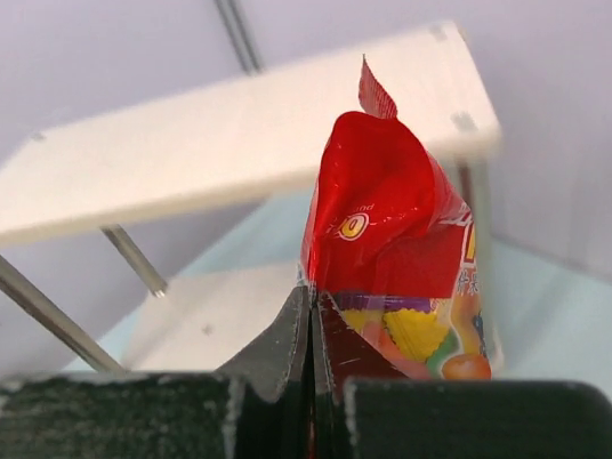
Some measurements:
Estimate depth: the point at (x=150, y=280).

0.680 metres

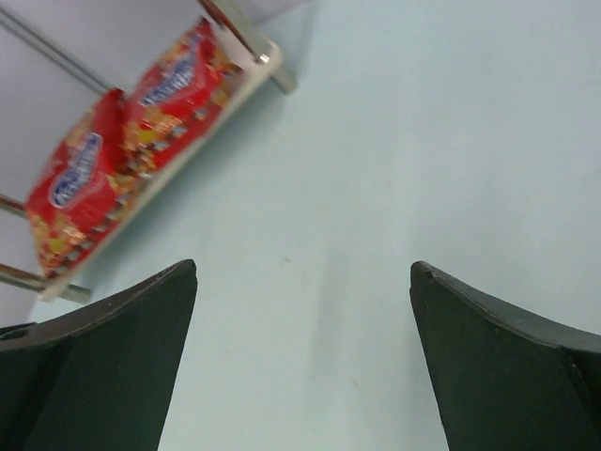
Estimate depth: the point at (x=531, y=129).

0.299 metres

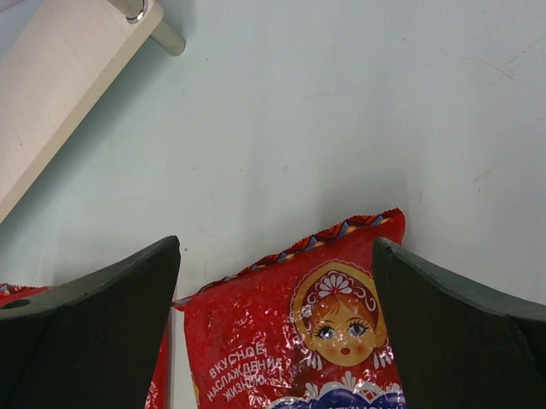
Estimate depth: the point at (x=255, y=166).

0.324 metres

